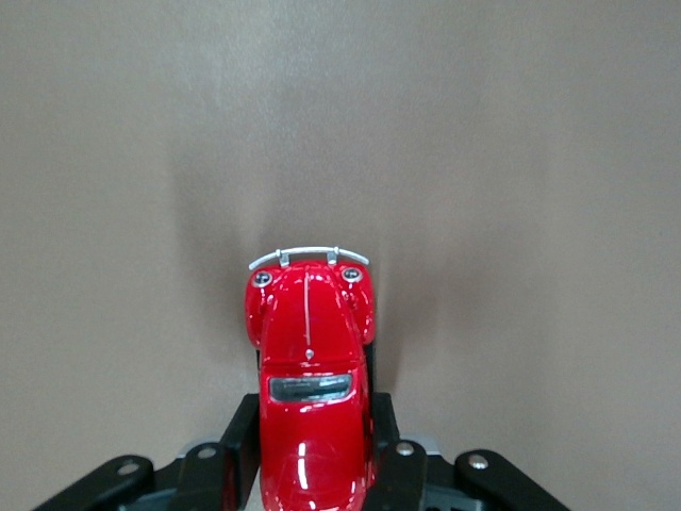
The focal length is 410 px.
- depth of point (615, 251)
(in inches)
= 6
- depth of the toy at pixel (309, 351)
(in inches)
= 5
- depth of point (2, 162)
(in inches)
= 6
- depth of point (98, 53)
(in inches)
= 6
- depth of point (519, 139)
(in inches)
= 6
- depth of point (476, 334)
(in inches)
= 6
